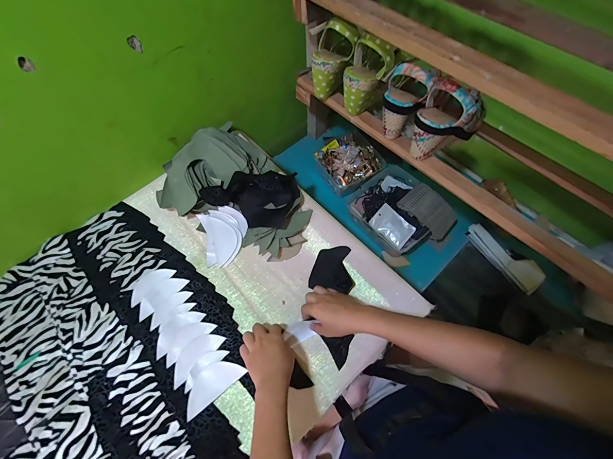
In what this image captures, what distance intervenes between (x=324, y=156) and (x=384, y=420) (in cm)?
62.6

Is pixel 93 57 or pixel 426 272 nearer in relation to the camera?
pixel 93 57

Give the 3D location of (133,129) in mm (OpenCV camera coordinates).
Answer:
(-344, -199, 576)

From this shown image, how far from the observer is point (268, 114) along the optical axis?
2.720 feet

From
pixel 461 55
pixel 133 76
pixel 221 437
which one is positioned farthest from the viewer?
pixel 133 76

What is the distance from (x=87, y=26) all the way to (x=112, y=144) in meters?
0.199

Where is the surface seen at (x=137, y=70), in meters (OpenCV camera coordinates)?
(-0.300, -0.283, 0.514)

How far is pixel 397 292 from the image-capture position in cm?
55.7

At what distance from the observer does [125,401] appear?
47.7 centimetres

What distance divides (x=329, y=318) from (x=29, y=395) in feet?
1.684

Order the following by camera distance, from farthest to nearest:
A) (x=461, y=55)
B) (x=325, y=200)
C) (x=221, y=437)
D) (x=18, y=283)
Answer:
(x=325, y=200)
(x=18, y=283)
(x=221, y=437)
(x=461, y=55)

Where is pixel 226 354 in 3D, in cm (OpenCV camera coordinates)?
(-14.1, 22.1, 51.3)

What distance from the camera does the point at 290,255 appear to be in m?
0.601

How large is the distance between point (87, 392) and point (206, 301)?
0.230 metres

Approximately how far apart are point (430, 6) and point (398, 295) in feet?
2.127

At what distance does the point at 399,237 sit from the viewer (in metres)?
0.693

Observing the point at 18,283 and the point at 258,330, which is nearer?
the point at 258,330

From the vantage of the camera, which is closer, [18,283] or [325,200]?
[18,283]

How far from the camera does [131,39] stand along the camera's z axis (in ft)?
1.569

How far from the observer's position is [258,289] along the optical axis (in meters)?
0.577

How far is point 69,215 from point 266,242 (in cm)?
42.7

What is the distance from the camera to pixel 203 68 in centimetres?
60.3

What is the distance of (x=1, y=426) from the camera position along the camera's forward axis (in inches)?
18.04
